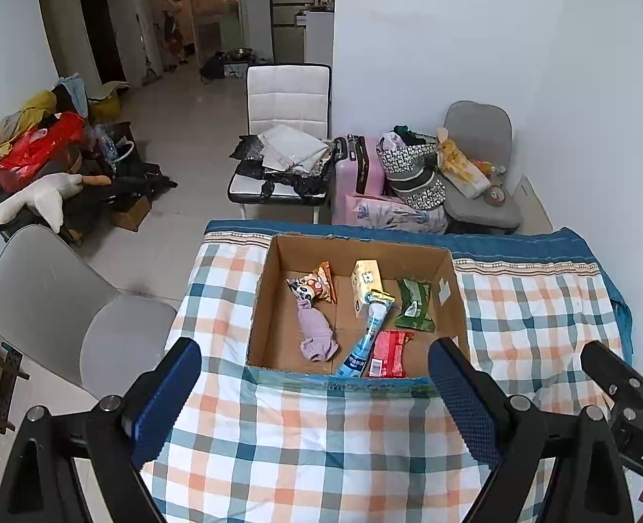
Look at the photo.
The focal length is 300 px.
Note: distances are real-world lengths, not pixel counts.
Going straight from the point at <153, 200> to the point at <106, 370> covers 4 feet.
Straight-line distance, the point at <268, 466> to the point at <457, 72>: 5 feet.
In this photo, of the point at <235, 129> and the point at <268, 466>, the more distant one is the point at <235, 129>.
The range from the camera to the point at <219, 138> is 7 feet.
